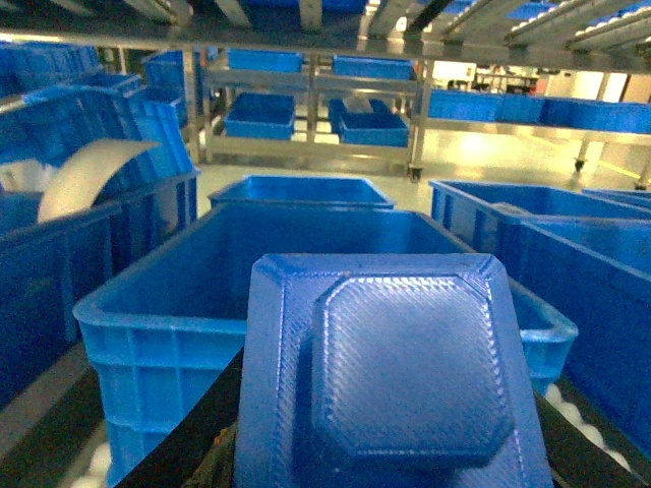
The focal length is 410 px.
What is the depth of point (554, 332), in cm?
25.8
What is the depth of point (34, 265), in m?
0.427
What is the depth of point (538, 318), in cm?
28.9
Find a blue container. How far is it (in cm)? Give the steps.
Position in the image: (367, 391)
Opposite edges: (243, 371), (526, 371)
Size in the image = 526 - 243 = 283 px
True size: about 4.4 cm
Distance = focal length * true size / size in the image = 410 * 4.4 / 283 = 6.4 cm
